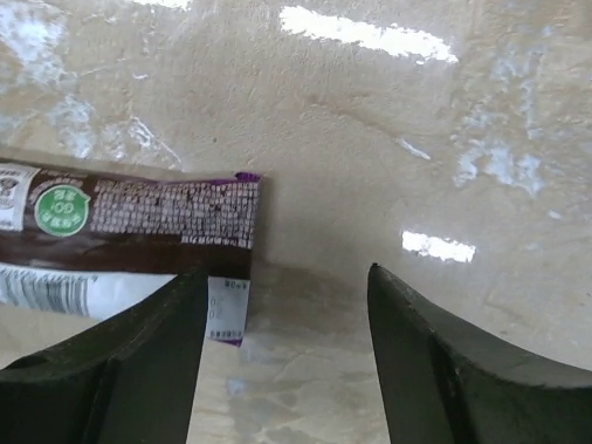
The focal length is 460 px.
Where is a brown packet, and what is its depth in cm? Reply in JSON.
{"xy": [21, 234], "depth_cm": 14.4}
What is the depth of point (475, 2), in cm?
13.7
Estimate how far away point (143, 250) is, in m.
0.15
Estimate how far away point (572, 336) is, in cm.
16.6
